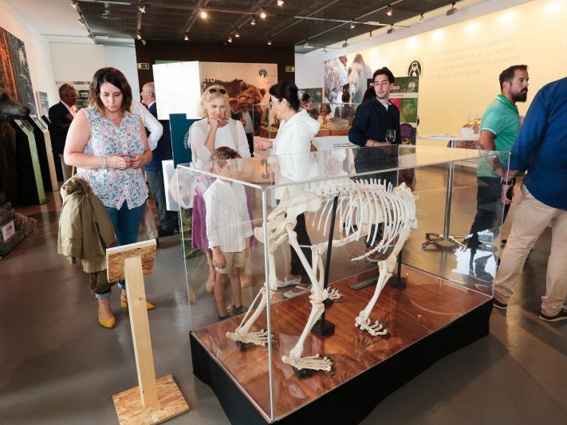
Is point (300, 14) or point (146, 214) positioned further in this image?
point (300, 14)

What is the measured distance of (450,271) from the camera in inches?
126

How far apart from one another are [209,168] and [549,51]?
755 cm

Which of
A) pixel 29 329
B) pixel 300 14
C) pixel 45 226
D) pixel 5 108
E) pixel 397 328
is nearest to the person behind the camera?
pixel 397 328

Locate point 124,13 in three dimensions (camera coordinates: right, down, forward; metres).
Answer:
(-3.36, -4.20, 8.47)

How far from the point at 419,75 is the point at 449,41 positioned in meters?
1.09

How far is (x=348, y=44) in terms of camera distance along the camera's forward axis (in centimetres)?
1239

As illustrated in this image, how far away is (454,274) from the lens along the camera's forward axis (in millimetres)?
3105

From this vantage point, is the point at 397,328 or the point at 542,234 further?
the point at 542,234

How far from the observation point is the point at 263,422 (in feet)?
5.47

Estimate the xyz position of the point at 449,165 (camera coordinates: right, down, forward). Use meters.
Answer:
(1.10, -0.31, 2.61)

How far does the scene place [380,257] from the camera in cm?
358

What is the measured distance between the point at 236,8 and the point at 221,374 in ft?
26.5

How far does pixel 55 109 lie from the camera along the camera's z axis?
6.68 m

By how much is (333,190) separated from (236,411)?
120cm

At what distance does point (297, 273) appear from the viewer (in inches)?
87.7

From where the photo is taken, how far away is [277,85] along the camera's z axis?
290cm

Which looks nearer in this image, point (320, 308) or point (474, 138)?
point (320, 308)

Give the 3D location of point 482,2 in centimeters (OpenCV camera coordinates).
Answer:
(397, -420, 782)

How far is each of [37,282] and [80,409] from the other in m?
2.17

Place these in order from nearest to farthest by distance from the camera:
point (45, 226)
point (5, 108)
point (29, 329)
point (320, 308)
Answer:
point (320, 308) < point (29, 329) < point (5, 108) < point (45, 226)

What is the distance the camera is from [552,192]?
2622 mm

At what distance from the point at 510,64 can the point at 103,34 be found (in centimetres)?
997
